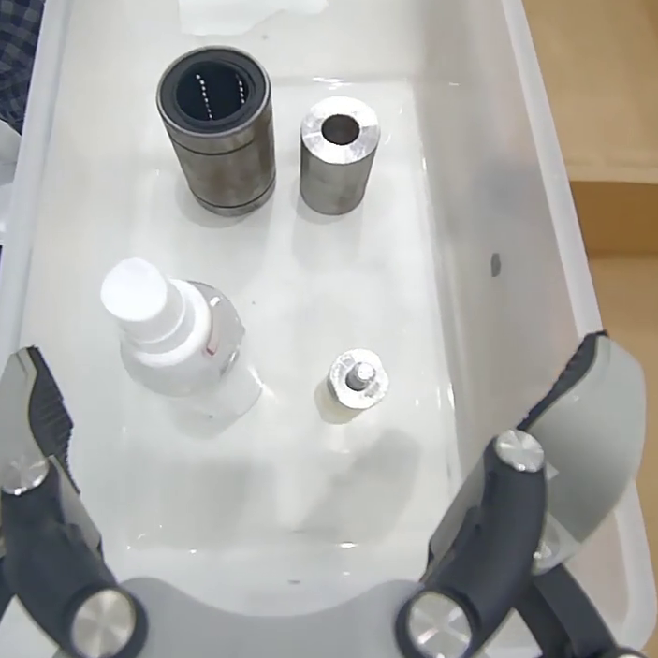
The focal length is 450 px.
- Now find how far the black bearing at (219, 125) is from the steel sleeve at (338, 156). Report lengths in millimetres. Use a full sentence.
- The 3D distance between the steel sleeve at (338, 156) and the black bearing at (219, 125) comes to 56 millimetres.
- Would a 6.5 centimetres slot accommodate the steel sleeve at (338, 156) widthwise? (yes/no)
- Yes.
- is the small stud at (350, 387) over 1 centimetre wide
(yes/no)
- Yes.
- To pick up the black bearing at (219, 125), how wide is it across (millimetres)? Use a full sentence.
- The breadth of the black bearing at (219, 125) is about 48 millimetres.
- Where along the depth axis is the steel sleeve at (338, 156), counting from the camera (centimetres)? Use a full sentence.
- The range from the camera to the steel sleeve at (338, 156) is 20.9 centimetres.
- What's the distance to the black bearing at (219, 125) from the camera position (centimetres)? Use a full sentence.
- Looking through the camera, the black bearing at (219, 125) is about 19.3 centimetres away.
